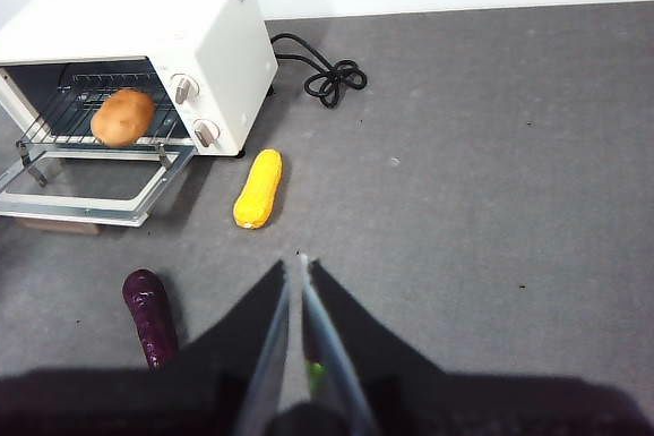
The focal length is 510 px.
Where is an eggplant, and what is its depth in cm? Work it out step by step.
Location: (145, 293)
Edge pixels: (135, 323), (170, 311)
Size in the image = √((170 - 135)² + (323 - 311)²) = 37 px
Physical size ≈ 3.9 cm
Distance = focal length · physical size / size in the image = 510 · 3.9 / 37 = 53.8 cm
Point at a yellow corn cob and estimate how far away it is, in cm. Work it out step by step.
Location: (252, 207)
Edge pixels: (245, 182), (274, 195)
Size in the image = √((274 - 245)² + (195 - 182)²) = 32 px
Physical size ≈ 4.1 cm
Distance = focal length · physical size / size in the image = 510 · 4.1 / 32 = 65.3 cm
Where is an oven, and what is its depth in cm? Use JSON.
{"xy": [182, 39], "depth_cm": 60.8}
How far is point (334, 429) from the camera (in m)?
0.088
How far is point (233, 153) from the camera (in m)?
0.716
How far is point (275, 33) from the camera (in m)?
0.969
